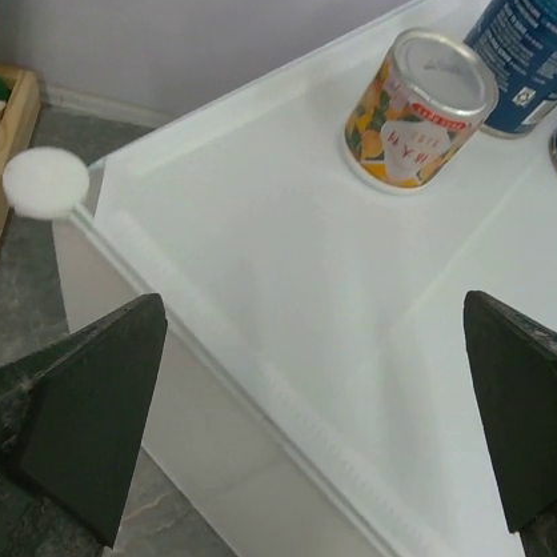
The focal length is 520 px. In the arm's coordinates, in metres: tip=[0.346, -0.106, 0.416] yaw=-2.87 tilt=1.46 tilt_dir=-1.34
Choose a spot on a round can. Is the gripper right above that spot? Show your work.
Round can: pixel (432, 92)
Spot straight below the gripper: (233, 402)
Offset right in the picture ≈ 0.073 m
Offset up in the picture ≈ 0.140 m
Picture right, in the arm's axes = (cos(yaw), sin(yaw)) = (cos(-2.87), sin(-2.87)) = (-0.963, -0.268)
Picture up, in the arm's axes = (-sin(yaw), cos(yaw)) = (0.268, -0.963)
Move = offset right × picture right + offset up × picture up = 0.073 × (-0.963, -0.268) + 0.140 × (0.268, -0.963) = (-0.033, -0.154) m
Target = tip + move = (0.346, -0.106) + (-0.033, -0.154) = (0.313, -0.260) m
Length of the move = √((-0.033)² + (-0.154)²) = 0.157 m
Lined up (within 0.02 m)? 0.157 ≥ 0.02, so no
